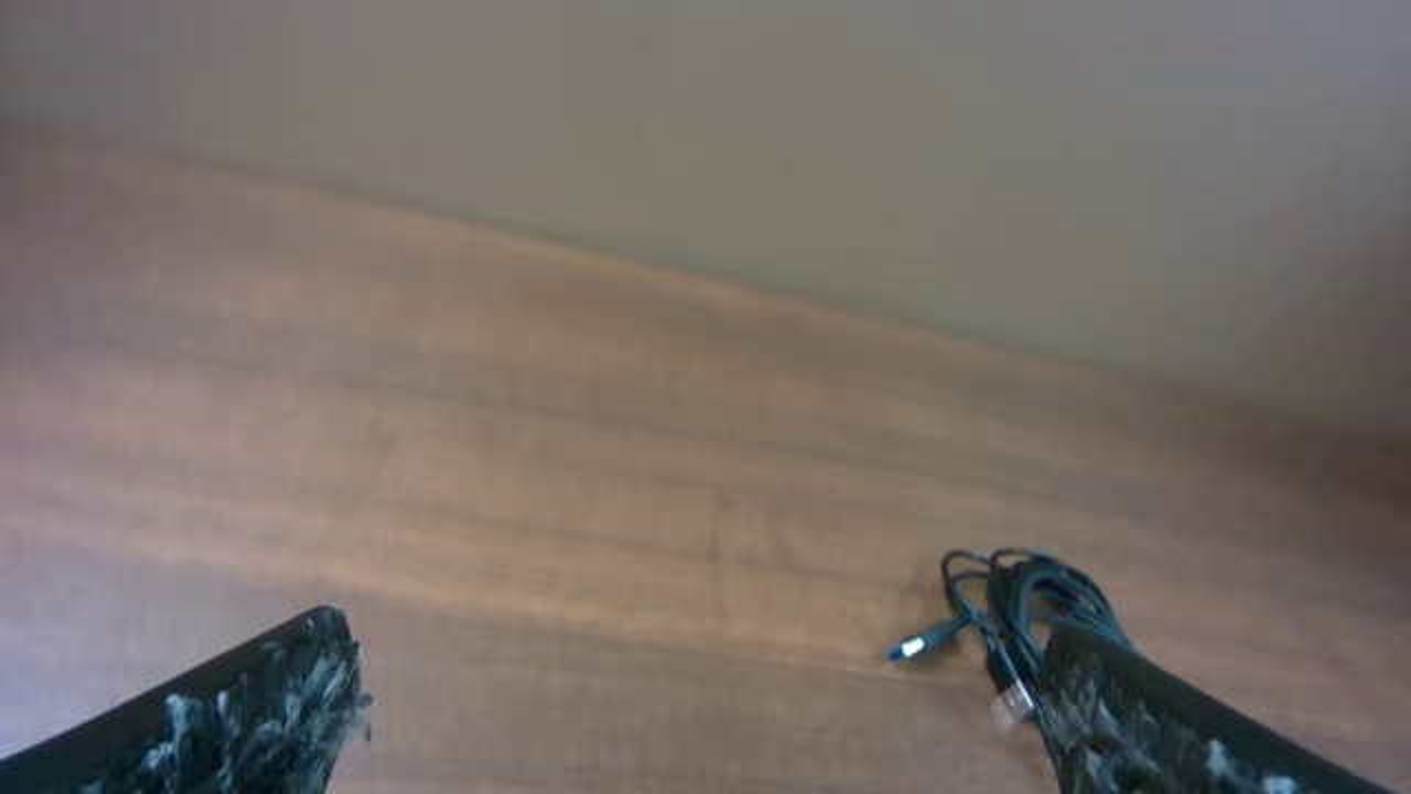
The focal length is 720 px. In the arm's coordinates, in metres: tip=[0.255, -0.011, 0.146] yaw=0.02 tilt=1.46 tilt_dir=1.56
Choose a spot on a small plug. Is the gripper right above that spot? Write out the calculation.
Small plug: at (938, 636)
Going straight down, the gripper lands: below the picture
Offset right in the picture ≈ 0.150 m
Offset up in the picture ≈ 0.153 m
Picture right, in the arm's axes = (cos(yaw), sin(yaw)) = (cos(0.02), sin(0.02)) = (1.000, 0.020)
Picture up, in the arm's axes = (-sin(yaw), cos(yaw)) = (-0.020, 1.000)
Move = offset right · picture right + offset up · picture up = 0.150 · (1.000, 0.020) + 0.153 · (-0.020, 1.000) = (0.147, 0.156) m
Target = tip + move = (0.255, -0.011) + (0.147, 0.156) = (0.402, 0.145) m
Length of the move = √(0.147² + 0.156²) = 0.214 m
Lined up (within 0.02 m)? 0.214 ≥ 0.02, so no
